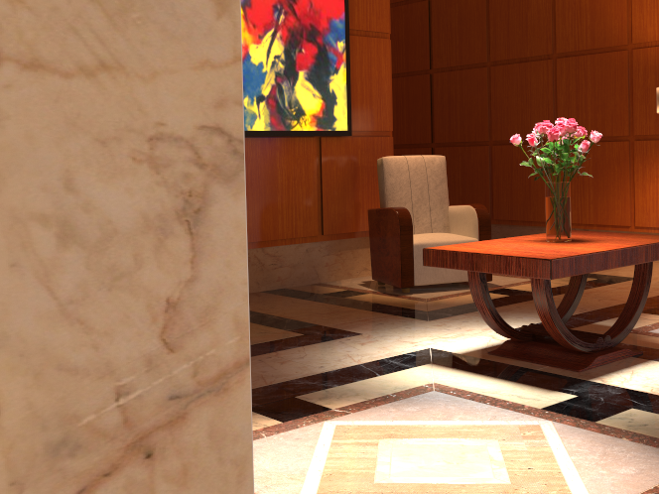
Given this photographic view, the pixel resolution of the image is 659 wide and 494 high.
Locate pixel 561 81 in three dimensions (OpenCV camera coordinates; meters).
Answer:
(2.18, -1.55, 8.13)

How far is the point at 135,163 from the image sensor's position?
1.87 feet

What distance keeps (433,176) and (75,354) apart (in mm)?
6199

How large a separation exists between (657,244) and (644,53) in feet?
13.0

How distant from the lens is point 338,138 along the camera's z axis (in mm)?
6799

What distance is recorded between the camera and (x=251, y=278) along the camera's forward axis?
21.0 feet

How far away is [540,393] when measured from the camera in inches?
141

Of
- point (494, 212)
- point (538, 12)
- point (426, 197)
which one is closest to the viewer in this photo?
point (426, 197)

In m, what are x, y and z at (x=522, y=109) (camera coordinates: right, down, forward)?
(1.89, -1.35, 8.51)

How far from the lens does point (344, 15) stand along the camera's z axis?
667 cm

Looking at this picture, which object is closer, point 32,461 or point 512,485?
point 32,461

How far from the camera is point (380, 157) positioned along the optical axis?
7.09 metres

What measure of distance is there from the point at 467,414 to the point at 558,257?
772 millimetres

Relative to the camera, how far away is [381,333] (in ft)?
15.9

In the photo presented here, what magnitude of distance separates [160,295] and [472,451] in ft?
8.12

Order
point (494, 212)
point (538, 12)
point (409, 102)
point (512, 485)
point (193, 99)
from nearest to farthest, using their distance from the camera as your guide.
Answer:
point (193, 99) → point (512, 485) → point (538, 12) → point (494, 212) → point (409, 102)

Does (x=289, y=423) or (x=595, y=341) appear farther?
(x=595, y=341)

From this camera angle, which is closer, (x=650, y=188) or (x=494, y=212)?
(x=650, y=188)

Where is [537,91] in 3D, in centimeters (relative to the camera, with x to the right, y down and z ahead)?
(200, -149, 835)

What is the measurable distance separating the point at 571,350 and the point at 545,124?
1069mm

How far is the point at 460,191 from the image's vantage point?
30.3ft

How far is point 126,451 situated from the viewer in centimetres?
58

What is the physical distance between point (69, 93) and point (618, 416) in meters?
3.05
